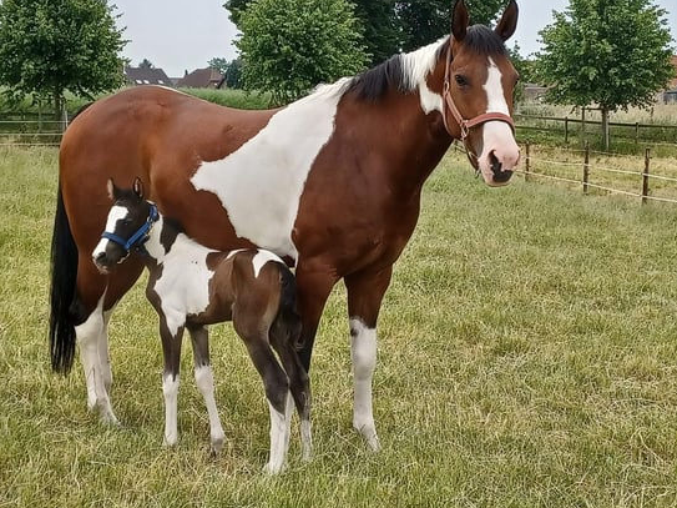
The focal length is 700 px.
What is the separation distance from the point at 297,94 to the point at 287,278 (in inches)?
751

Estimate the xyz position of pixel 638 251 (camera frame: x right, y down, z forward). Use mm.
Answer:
(3346, -34, 7959)

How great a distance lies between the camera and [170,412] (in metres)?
3.36

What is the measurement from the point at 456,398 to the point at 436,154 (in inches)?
62.4

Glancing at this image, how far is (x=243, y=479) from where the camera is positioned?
2.99m

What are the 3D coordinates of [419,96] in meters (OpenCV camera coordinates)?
(0.36, -0.71, 3.14)

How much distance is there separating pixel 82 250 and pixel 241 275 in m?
1.29

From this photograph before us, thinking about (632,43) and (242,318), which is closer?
(242,318)

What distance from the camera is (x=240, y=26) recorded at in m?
25.3

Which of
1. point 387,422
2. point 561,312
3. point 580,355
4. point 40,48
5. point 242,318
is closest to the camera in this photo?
point 242,318

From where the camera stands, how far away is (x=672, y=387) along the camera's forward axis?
427 cm

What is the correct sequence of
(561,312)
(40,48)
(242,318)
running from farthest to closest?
(40,48) → (561,312) → (242,318)

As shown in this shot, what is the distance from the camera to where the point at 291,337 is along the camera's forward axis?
127 inches

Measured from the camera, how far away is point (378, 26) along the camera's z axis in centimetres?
2844

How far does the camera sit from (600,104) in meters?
22.1

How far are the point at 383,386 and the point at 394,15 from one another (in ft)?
89.2

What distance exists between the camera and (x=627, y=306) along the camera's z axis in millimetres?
5962

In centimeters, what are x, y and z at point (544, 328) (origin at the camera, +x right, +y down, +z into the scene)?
(153, 55, 535)

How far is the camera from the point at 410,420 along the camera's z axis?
152 inches

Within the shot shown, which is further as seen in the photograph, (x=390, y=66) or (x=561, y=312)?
(x=561, y=312)

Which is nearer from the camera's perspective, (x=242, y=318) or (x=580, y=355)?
(x=242, y=318)

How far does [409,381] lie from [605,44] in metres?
19.0

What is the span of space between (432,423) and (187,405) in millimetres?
1339
